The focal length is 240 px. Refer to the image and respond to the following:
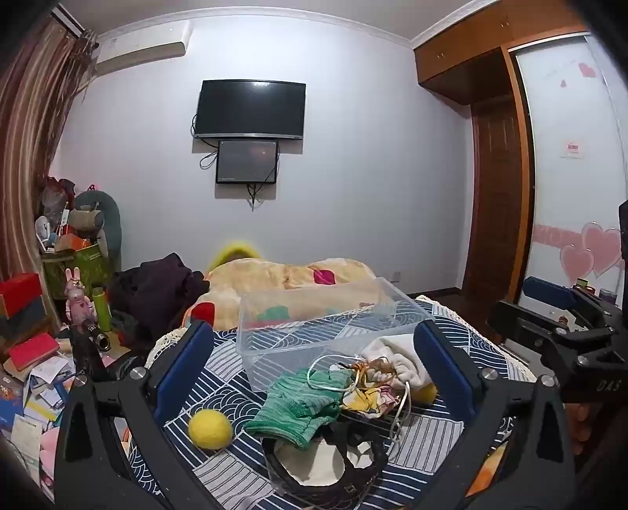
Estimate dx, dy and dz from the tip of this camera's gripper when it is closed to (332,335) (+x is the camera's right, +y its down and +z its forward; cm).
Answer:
(3.1, 10.3, 25.7)

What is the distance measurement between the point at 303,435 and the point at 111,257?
5.653ft

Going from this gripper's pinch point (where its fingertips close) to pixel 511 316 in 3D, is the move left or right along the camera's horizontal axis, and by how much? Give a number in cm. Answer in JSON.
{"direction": "right", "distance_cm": 10.1}

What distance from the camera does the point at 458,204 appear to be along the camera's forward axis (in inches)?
81.22

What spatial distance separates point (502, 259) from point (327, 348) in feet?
7.165

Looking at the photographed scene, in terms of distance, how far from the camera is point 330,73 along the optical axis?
1.481 meters

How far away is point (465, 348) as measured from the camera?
303 millimetres

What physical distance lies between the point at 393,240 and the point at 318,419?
1.894 metres

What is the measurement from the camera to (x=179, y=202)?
1.423 m

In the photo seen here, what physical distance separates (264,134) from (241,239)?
721 millimetres

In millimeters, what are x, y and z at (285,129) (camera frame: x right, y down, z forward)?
(-188, -824, 1446)

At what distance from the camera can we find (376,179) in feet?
5.808

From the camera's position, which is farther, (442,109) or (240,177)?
(442,109)

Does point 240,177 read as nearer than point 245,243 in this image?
Yes

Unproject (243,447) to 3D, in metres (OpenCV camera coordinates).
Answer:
(-0.074, 0.204, 0.184)

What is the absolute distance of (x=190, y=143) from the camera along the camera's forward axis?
1353 mm

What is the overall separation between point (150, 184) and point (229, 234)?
27.18 inches

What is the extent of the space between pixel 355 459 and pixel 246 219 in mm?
1568

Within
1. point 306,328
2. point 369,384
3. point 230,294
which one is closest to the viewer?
point 369,384

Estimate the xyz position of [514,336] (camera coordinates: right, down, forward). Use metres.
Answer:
(0.104, 0.043, 0.087)

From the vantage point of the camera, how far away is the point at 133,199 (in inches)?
51.55

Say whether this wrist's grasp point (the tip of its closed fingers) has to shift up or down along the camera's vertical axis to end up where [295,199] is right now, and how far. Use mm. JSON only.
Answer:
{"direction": "up", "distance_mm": 408}

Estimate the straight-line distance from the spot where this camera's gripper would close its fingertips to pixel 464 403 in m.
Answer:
0.090

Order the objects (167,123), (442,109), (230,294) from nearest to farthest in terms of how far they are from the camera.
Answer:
(230,294), (167,123), (442,109)

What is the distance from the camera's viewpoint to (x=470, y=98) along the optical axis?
5.401 feet

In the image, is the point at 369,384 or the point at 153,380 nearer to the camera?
the point at 153,380

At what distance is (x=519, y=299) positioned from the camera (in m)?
1.037
